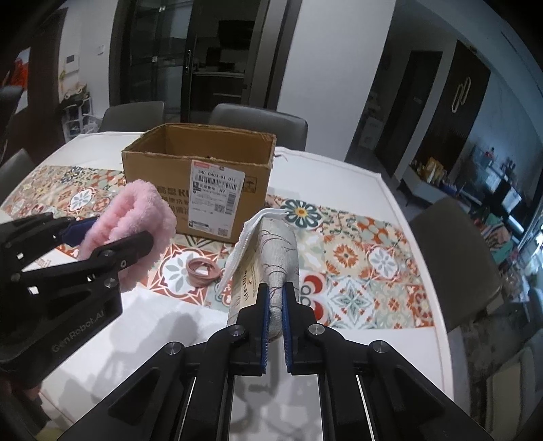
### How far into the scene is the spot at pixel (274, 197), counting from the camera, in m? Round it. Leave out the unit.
0.47

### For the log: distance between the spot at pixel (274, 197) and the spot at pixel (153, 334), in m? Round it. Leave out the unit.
0.37

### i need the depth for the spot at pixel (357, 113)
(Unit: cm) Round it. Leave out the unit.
121

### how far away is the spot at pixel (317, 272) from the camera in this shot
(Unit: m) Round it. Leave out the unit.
0.34

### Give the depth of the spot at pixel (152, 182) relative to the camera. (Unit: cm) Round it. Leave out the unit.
27

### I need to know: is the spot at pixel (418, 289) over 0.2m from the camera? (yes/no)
yes

